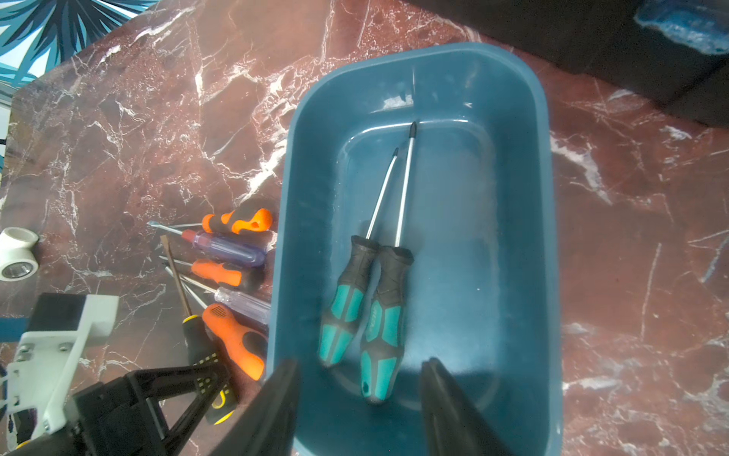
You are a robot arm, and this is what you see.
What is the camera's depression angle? 71°
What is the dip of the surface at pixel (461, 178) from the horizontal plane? 1°
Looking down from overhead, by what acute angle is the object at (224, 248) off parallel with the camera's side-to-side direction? 14°
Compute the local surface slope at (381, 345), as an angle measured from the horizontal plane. 8°
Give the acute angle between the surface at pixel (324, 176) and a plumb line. 12°
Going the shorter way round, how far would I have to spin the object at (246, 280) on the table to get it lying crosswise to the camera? 10°
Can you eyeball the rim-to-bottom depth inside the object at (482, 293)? 62 mm
